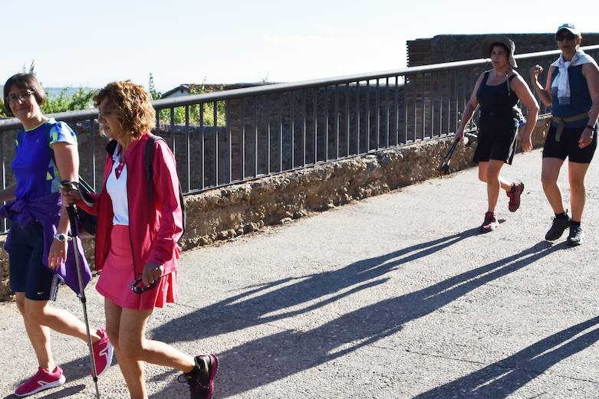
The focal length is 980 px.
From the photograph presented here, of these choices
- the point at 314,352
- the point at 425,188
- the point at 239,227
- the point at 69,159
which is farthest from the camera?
the point at 425,188

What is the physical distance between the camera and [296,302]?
6.95m

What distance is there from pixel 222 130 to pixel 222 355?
388 centimetres

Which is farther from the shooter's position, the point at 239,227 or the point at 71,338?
the point at 239,227

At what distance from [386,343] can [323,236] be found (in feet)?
10.0

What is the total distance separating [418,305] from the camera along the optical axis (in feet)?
22.5

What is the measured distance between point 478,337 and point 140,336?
2.45 meters

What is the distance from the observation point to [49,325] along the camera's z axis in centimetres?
525

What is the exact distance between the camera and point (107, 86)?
4490 mm

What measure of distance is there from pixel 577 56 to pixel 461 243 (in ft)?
6.17

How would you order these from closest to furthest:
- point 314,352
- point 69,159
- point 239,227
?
point 69,159
point 314,352
point 239,227

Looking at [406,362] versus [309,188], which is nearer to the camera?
[406,362]

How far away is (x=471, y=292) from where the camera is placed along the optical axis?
715cm

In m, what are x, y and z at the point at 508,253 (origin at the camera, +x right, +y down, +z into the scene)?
(1.77, 0.45, 8.33)

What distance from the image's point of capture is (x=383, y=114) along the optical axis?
11.1 meters

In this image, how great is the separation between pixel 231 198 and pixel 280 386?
12.1 feet

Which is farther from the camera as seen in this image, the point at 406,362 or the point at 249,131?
the point at 249,131

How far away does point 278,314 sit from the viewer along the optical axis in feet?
21.9

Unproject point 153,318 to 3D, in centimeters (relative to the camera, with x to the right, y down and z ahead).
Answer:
(-98, 81, 654)

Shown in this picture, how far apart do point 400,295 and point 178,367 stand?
8.66 ft

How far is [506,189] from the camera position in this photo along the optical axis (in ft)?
30.7

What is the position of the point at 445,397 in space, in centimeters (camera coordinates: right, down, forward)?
(77, 105, 519)

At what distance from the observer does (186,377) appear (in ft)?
16.2
